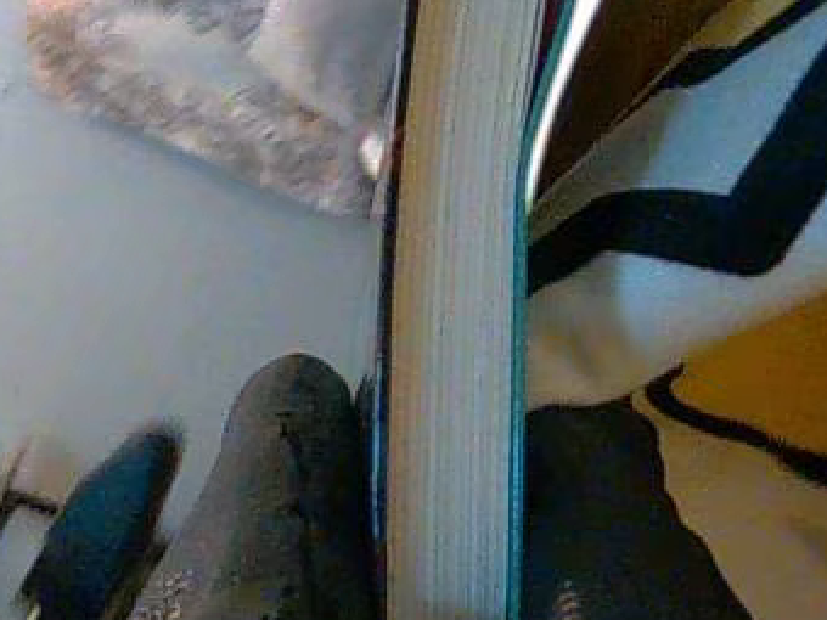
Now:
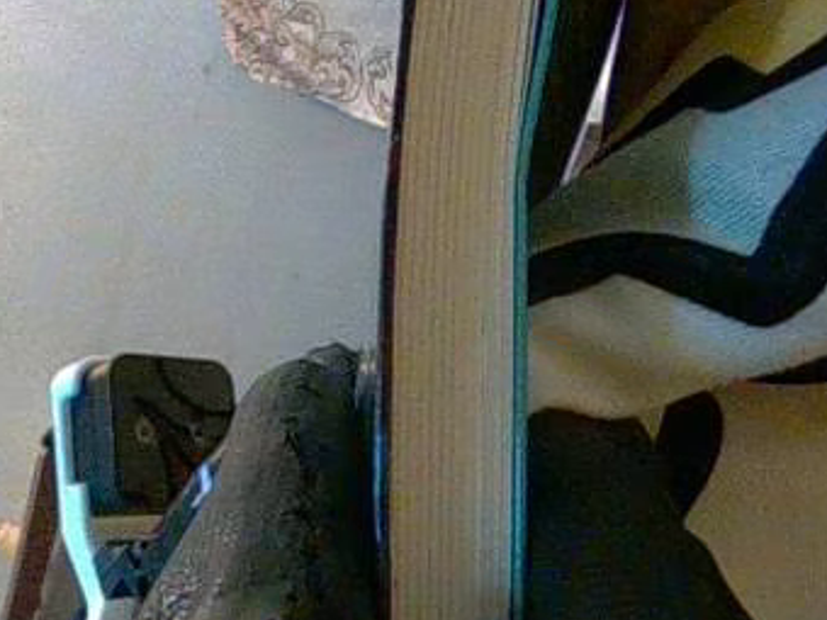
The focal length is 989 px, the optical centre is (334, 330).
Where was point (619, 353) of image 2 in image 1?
moved
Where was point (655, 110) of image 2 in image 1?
on the gripper
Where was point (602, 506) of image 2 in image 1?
on the gripper
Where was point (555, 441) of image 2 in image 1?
on the gripper
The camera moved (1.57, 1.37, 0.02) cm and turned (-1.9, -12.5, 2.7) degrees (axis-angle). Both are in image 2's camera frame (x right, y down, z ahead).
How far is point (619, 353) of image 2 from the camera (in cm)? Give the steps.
Match in image 1: it moved, so can't triangulate
Estimated depth ≈ 8.0 cm
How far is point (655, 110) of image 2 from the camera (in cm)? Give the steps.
Match in image 1: it moves with the camera, so can't triangulate
Estimated depth ≈ 8.9 cm
